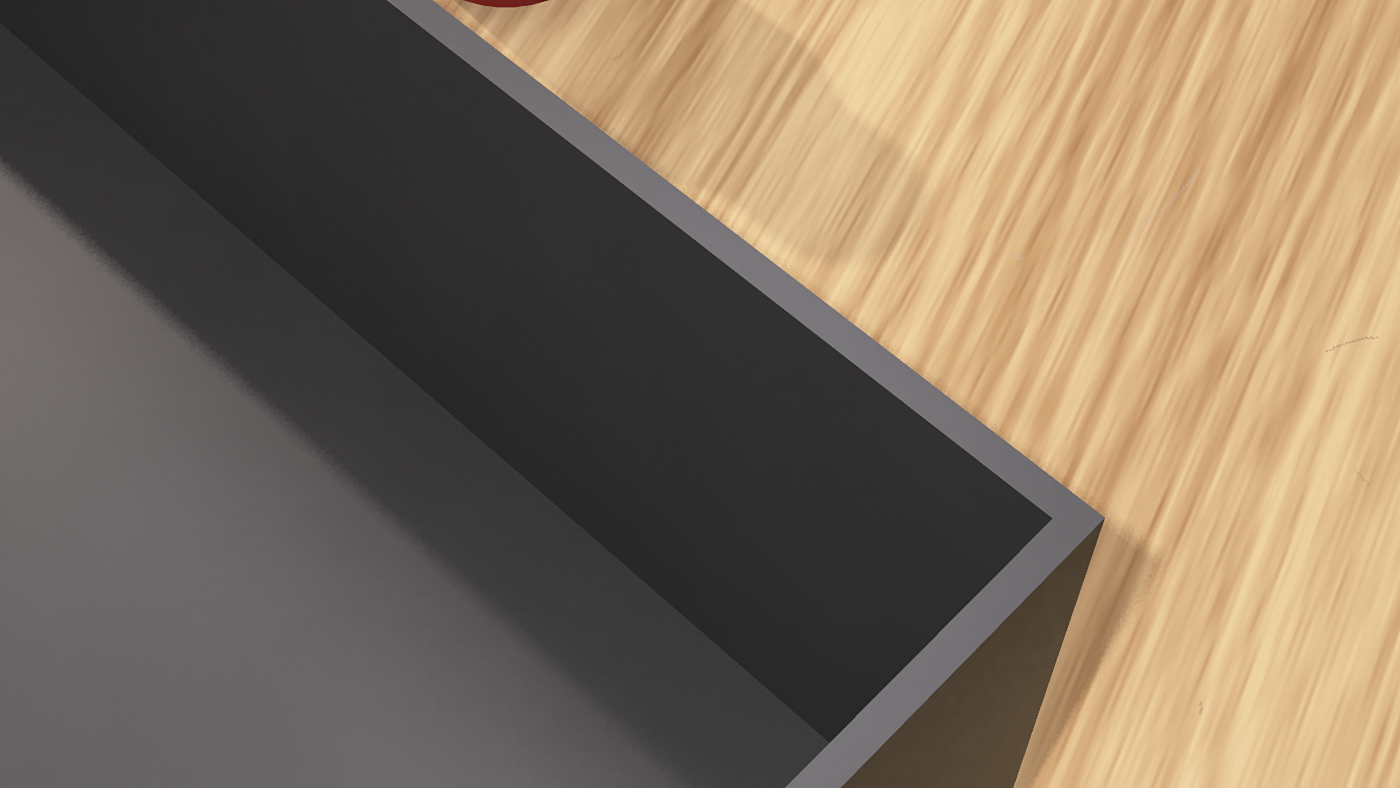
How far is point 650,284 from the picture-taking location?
311 millimetres

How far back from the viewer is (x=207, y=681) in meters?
0.38

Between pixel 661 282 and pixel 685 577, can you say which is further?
pixel 685 577

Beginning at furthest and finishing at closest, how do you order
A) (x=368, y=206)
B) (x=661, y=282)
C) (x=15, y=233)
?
1. (x=15, y=233)
2. (x=368, y=206)
3. (x=661, y=282)

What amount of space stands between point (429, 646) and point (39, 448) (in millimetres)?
87

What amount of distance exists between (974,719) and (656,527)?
9.9 centimetres

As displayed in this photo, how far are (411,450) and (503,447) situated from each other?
19 mm

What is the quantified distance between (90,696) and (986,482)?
0.18 m

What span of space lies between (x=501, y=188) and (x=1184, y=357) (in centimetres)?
16.1

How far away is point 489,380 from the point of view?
15.21 inches

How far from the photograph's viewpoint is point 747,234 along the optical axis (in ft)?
1.45

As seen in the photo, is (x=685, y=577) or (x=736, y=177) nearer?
(x=685, y=577)

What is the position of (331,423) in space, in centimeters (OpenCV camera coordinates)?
(-7.0, 0.6, 41.3)

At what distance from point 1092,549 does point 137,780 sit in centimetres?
18.3

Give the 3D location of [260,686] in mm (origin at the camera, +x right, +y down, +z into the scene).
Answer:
(-78, 52, 384)

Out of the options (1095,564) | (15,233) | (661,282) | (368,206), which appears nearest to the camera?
(661,282)

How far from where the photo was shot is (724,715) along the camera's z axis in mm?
381

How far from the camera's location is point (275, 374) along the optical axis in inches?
16.48

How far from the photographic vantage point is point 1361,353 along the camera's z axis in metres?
0.43

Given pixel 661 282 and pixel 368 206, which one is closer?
pixel 661 282

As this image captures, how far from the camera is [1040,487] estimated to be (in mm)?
272

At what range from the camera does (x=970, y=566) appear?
0.966 ft

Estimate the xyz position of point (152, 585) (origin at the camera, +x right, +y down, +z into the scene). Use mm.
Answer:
(-100, 35, 394)
